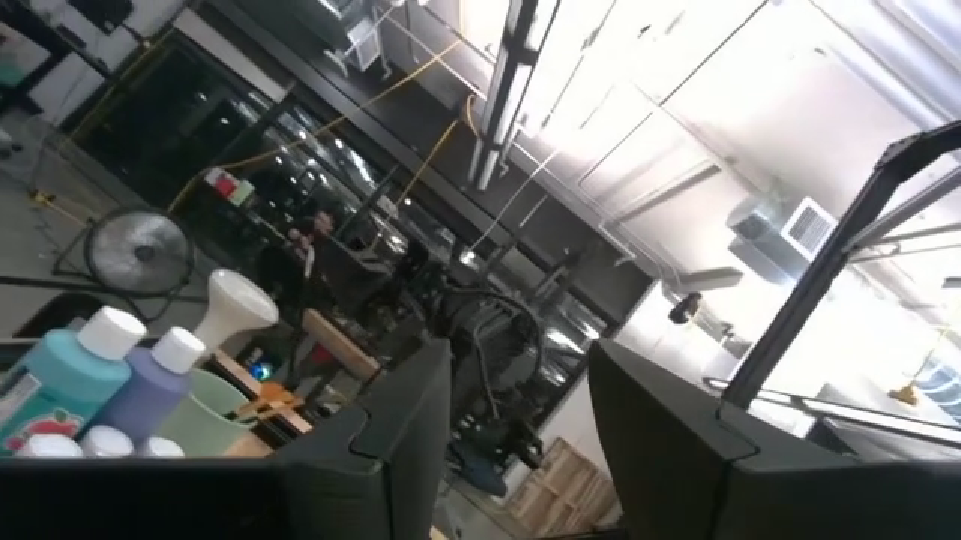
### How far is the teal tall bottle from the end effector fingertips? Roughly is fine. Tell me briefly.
The gap is 30 centimeters.

